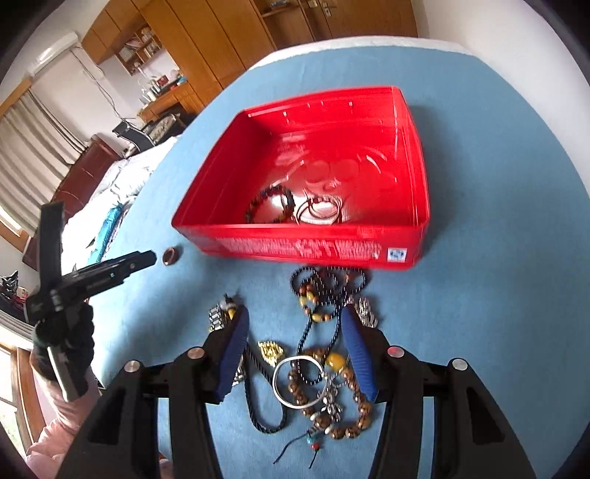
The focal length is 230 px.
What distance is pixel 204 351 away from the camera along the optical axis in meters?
0.07

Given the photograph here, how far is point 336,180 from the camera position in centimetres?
24.7

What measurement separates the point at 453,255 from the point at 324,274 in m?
0.12

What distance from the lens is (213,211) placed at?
10.50 inches

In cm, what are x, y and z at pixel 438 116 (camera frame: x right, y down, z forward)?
(21.8, -20.7, 25.0)

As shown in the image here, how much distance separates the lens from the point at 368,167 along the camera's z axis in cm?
24.2

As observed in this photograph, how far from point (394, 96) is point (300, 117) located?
13.5cm

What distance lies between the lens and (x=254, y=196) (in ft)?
0.91

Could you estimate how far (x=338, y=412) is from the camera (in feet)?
0.45

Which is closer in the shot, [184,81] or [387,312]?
[387,312]

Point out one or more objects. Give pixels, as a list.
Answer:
- silver bangle (301, 381)
- red box (413, 192)

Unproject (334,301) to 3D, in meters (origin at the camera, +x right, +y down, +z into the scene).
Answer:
(0.032, 0.041, 0.182)

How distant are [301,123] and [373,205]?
176 millimetres

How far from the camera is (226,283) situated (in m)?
0.23

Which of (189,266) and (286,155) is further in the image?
(286,155)

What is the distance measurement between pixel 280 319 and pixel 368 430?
4.77 inches

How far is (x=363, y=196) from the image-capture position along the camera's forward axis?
0.22 meters

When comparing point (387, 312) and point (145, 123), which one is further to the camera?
point (145, 123)
